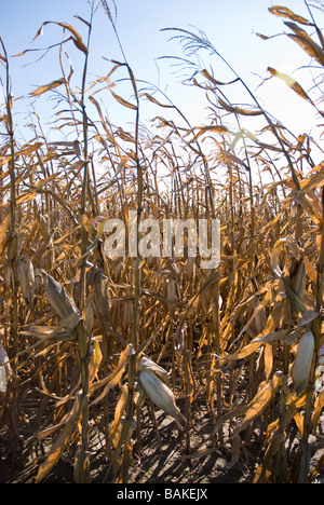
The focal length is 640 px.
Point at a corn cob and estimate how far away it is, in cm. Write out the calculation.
Position in the image: (302, 362)
Opposite edges: (297, 393), (309, 331)
Size in pixels = √((309 − 297)² + (393 − 331)²) = 63 px
True size ≈ 20.8 cm
Distance from the camera = focal length × true size ÷ size in pixels = 640 × 20.8 ÷ 63 = 211.3 cm
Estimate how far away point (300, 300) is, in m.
2.177
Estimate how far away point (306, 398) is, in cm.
220.9
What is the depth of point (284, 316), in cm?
231.6
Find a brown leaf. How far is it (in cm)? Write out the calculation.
Position in the image: (291, 83)
Opposite edges: (268, 67), (312, 101)
Size in pixels = √((312 − 268)² + (101 − 67)²) = 56 px
True size ≈ 18.4 cm
Distance from the camera = focal length × true size ÷ size in pixels = 640 × 18.4 ÷ 56 = 210.3 cm
